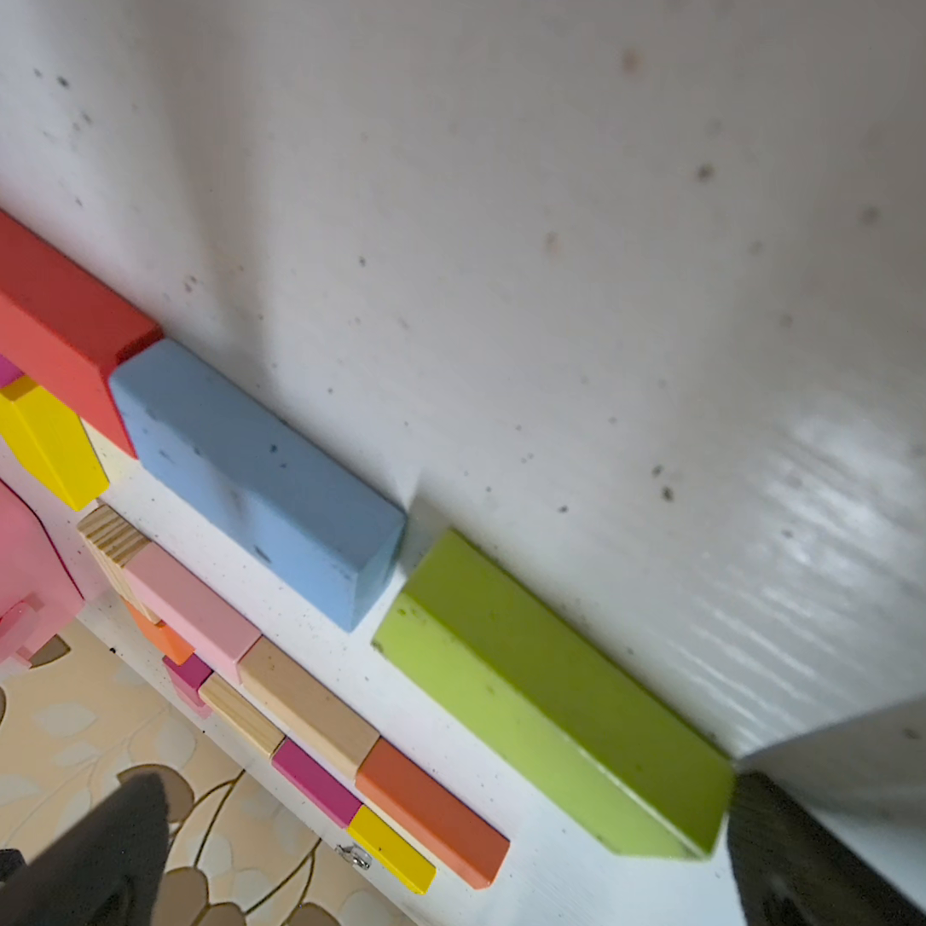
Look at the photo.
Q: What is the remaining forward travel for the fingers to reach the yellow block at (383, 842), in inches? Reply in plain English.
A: The fingertips would come level with the yellow block at (383, 842) after a forward move of 6.0 in.
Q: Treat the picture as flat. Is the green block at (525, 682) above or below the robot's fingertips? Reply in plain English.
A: The green block at (525, 682) appears above the robot's fingertips in the picture.
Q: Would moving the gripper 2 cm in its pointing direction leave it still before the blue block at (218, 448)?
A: Yes.
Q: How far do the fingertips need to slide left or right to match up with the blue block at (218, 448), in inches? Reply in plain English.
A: Laterally, the blue block at (218, 448) lies away from the gripper tips by 1.6 in to the left.
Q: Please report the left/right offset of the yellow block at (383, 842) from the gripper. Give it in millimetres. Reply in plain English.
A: The lateral offset of the yellow block at (383, 842) from the gripper fingertips is 37 mm to the left.
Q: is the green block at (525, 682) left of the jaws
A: No.
